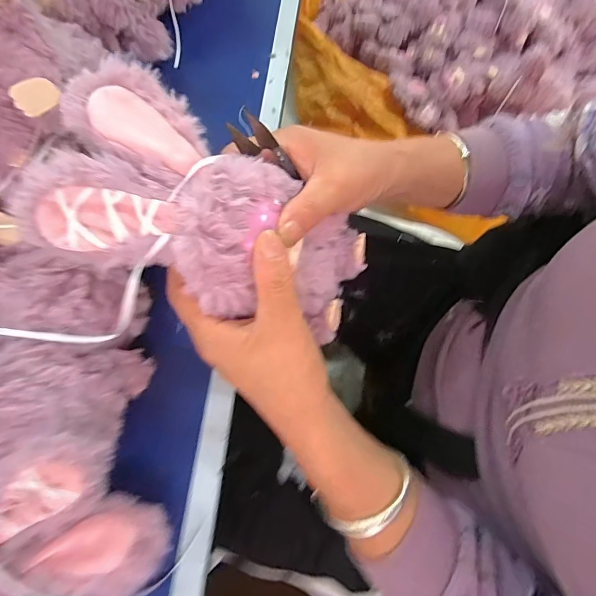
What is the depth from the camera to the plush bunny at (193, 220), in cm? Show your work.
Edge pixels: (11, 195), (333, 335)
True size parallel to the image plane ≈ 23.6 cm
Size in pixels = sqrt((333 - 11)^2 + (335 - 195)^2) = 351 px
Focal length ≈ 380 px
Distance from the camera = focal length * true size / size in pixels = 380 * 23.6 / 351 = 25.5 cm
